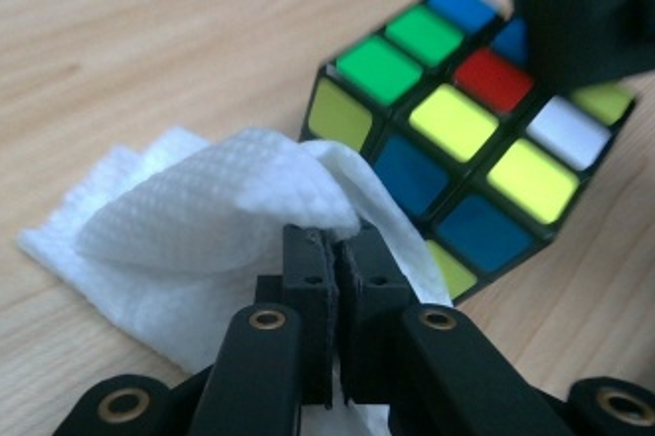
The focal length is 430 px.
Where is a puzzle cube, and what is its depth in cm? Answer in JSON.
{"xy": [483, 147], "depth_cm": 8.4}
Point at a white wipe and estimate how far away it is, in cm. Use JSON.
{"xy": [159, 238], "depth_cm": 9.8}
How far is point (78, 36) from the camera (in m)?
0.157
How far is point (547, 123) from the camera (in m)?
0.089
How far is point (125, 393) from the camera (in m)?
0.060
